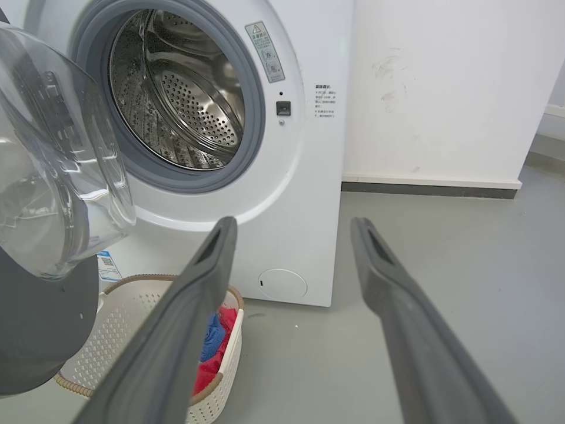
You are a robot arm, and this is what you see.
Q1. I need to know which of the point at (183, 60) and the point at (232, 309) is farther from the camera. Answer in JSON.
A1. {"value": "point at (183, 60)"}

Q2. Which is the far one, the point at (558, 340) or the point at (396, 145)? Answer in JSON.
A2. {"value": "point at (396, 145)"}

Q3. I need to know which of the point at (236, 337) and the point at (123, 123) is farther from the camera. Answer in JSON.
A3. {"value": "point at (123, 123)"}

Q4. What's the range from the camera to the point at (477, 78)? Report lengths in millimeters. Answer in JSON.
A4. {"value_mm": 869}

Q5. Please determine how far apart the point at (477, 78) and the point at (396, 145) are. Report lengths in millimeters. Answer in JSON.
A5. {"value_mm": 307}

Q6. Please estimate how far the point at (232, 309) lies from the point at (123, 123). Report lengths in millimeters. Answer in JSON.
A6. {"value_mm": 438}

